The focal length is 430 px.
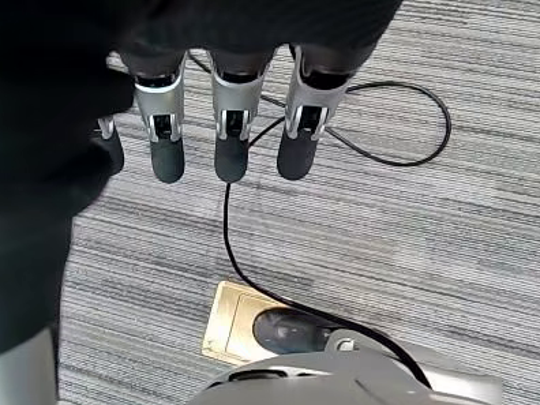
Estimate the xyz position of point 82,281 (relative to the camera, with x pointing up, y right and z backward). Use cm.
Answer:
(-11.1, -26.7, -57.6)

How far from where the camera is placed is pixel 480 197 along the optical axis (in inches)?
23.77

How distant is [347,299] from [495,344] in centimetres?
18.3

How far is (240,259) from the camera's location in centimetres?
58.6

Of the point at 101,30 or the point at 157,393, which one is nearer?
the point at 101,30

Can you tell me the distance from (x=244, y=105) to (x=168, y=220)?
1.465 ft

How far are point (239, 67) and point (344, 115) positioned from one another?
0.50 m

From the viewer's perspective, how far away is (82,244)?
587 mm

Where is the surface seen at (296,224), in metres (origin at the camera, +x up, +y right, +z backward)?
(-0.030, 0.034, -0.589)

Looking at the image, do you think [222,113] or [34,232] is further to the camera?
[222,113]

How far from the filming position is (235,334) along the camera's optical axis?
56.5 cm

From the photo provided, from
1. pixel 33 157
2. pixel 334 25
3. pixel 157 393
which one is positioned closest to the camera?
pixel 33 157

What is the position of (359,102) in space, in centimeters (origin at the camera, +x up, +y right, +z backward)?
(13.0, 11.4, -62.6)

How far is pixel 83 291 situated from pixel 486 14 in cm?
64.9

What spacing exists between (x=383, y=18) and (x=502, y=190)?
0.58 m

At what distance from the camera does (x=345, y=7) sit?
0.09m

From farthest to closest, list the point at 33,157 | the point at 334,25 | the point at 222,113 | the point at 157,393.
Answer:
the point at 157,393, the point at 222,113, the point at 334,25, the point at 33,157

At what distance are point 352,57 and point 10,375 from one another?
0.11 metres

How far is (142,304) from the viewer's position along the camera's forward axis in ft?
1.86

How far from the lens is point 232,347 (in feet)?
1.85

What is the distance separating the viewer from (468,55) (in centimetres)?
63.4

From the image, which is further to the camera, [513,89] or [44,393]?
[513,89]

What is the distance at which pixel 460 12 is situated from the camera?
64.3cm
